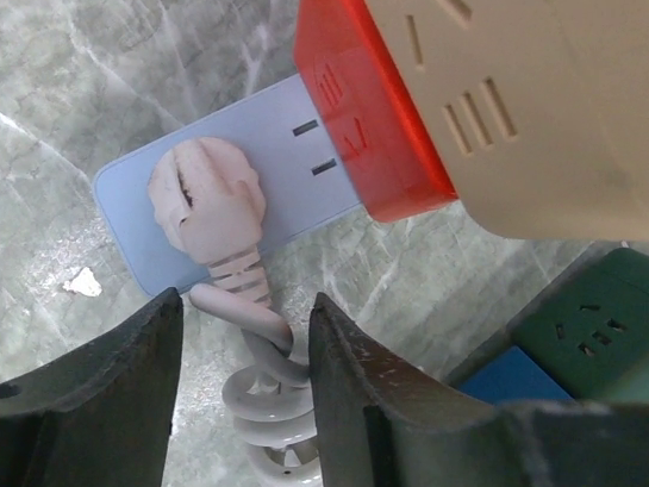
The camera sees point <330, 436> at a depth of 4 inches.
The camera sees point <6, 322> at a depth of 7 inches.
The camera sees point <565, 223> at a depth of 3 inches.
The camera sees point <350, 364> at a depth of 4 inches.
